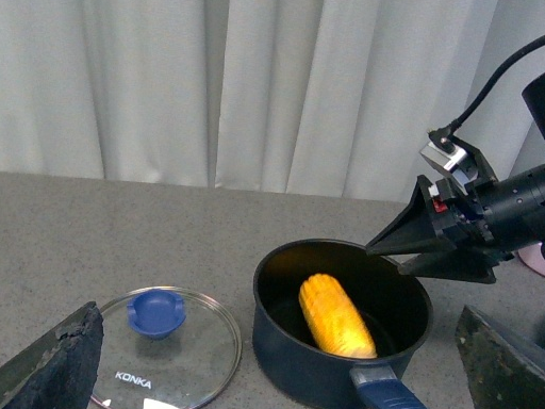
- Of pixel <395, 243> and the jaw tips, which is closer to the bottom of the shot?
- The jaw tips.
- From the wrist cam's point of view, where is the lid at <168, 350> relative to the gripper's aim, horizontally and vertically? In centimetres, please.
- Left: 8.0 centimetres, then down: 24.8 centimetres.
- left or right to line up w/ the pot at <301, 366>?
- Right.
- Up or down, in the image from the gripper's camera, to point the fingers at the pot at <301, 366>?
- Down.
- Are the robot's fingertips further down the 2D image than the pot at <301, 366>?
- No.
